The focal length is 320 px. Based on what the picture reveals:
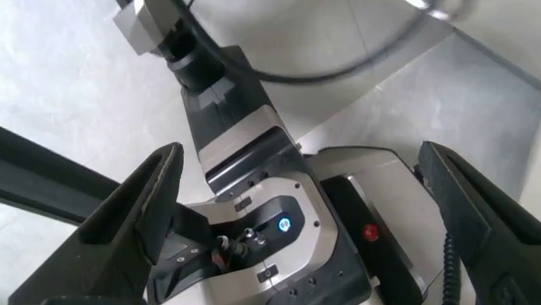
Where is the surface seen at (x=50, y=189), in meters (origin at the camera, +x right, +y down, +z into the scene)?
(-0.167, 0.028, 0.244)

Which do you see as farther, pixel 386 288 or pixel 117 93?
pixel 117 93

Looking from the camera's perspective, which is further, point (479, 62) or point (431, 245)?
point (479, 62)

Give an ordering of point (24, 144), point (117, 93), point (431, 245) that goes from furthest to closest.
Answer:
point (117, 93)
point (431, 245)
point (24, 144)

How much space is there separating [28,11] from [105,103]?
23.7cm

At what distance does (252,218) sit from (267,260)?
68 millimetres

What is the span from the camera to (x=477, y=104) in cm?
78.1

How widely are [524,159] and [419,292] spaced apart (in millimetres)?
405

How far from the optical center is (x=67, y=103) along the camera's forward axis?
75.9 centimetres

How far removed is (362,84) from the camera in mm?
996

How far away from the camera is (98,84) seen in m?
0.749

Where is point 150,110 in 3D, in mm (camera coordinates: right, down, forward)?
(-310, -107, 831)

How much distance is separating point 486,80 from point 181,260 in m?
0.834

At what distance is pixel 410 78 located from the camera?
0.921 m

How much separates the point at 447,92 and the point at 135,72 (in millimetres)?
795

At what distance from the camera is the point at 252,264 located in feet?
1.448

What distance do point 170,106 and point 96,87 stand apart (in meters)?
0.173

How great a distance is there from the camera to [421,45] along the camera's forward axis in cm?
92.2

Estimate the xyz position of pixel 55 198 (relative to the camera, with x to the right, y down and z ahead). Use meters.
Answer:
(-0.168, 0.036, 0.252)

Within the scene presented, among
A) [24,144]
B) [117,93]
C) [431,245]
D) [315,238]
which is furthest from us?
[117,93]

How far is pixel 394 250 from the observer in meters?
0.572

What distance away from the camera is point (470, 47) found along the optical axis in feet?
2.778
